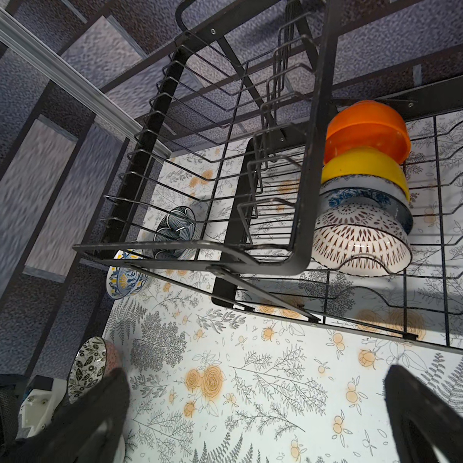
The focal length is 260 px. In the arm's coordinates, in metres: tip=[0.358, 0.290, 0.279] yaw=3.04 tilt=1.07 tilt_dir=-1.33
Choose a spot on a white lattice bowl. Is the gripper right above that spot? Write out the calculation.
White lattice bowl: pixel (360, 240)
Going straight down, the gripper lands at: (380, 386)
Offset right in the image ≈ 0.014 m (measured in the arm's xy plane; from this camera angle, the point appears left of the landing spot)
Offset up in the image ≈ 0.156 m
Image right, in the arm's axes = (cos(yaw), sin(yaw)) = (cos(3.04), sin(3.04)) = (-0.995, 0.101)
Image up, in the arm's axes = (-sin(yaw), cos(yaw)) = (-0.101, -0.995)
Move = offset right × image right + offset up × image up = 0.014 × (-0.995, 0.101) + 0.156 × (-0.101, -0.995) = (-0.030, -0.154) m
New position = tip + move = (0.358, 0.290) + (-0.030, -0.154) = (0.328, 0.136) m
Distance to move = √((-0.030)² + (-0.154)²) = 0.157 m
Lined up (within 0.02 m)? 0.157 ≥ 0.02, so no
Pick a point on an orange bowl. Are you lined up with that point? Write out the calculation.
Orange bowl: pixel (368, 124)
Going straight down, the gripper lands at: (380, 386)
Offset right in the image ≈ 0.058 m (measured in the arm's xy plane; from this camera angle, the point appears left of the landing spot)
Offset up in the image ≈ 0.252 m
Image right, in the arm's axes = (cos(yaw), sin(yaw)) = (cos(3.04), sin(3.04)) = (-0.995, 0.101)
Image up, in the arm's axes = (-sin(yaw), cos(yaw)) = (-0.101, -0.995)
Move = offset right × image right + offset up × image up = 0.058 × (-0.995, 0.101) + 0.252 × (-0.101, -0.995) = (-0.083, -0.245) m
New position = tip + move = (0.358, 0.290) + (-0.083, -0.245) = (0.275, 0.045) m
Distance to move = √((-0.083)² + (-0.245)²) = 0.259 m
Lined up (within 0.02 m)? 0.259 ≥ 0.02, so no
